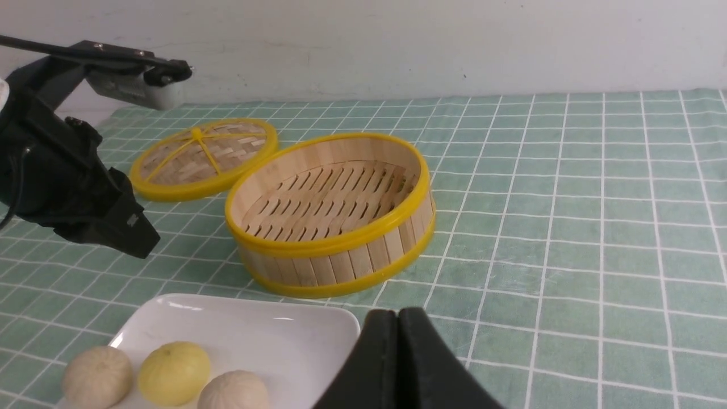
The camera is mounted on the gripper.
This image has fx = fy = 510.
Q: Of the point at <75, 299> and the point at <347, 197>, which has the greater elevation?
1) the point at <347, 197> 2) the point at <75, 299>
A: 1
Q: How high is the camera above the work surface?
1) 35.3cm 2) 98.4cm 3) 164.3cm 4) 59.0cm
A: 1
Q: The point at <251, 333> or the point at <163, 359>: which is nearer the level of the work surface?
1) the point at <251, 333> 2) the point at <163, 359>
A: 1
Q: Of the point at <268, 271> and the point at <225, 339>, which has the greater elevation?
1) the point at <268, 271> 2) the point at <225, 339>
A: 1
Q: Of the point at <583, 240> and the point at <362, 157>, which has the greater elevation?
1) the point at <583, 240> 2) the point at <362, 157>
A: 2
